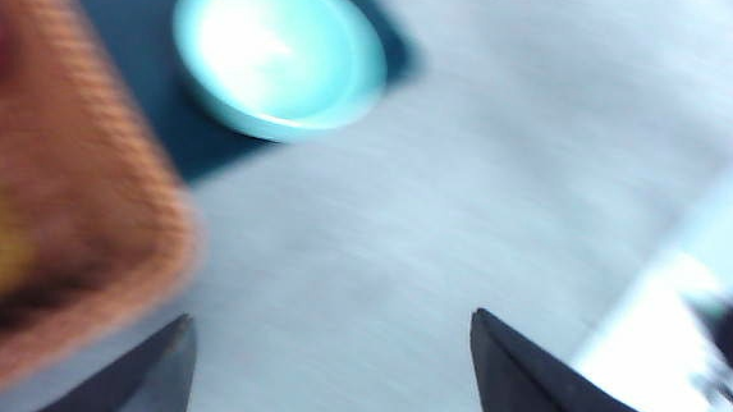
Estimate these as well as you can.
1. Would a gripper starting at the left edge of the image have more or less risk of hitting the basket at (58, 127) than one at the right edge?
more
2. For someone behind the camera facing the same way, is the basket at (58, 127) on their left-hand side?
yes
